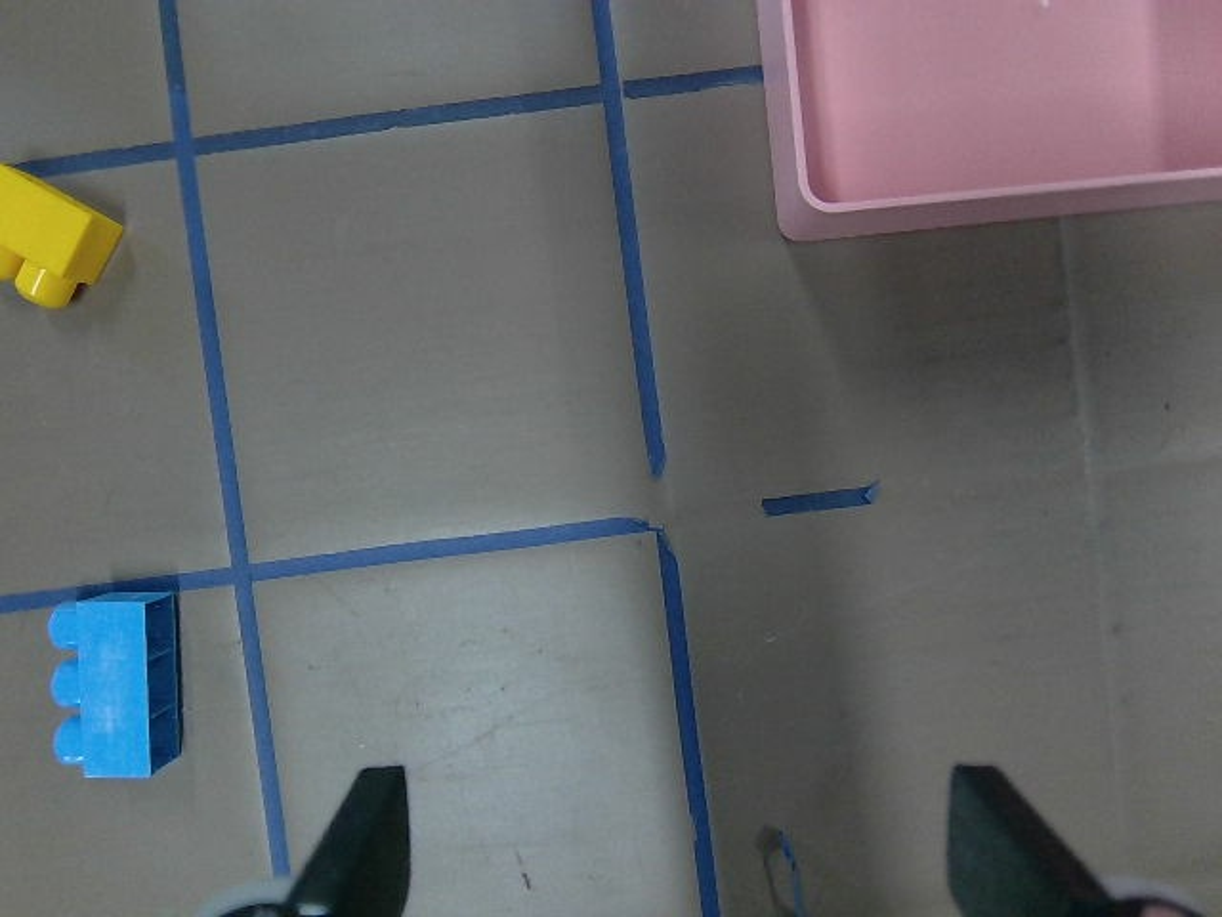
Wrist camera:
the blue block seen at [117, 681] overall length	9.9 cm
